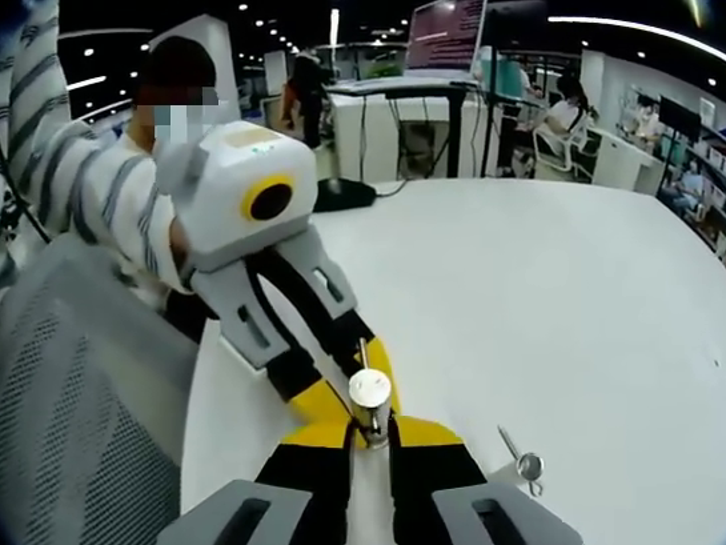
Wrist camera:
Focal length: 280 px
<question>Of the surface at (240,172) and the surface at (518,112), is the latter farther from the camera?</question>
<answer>yes</answer>
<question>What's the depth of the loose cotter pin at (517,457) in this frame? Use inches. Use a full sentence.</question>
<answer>The loose cotter pin at (517,457) is at a depth of 3.4 inches.</answer>
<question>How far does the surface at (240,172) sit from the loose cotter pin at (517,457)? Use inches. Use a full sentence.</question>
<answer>The estimated distance from the surface at (240,172) to the loose cotter pin at (517,457) is 6.6 inches.</answer>
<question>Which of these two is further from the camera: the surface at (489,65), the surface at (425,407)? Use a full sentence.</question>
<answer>Between the surface at (489,65) and the surface at (425,407), the more distant from the lens is the surface at (489,65).</answer>
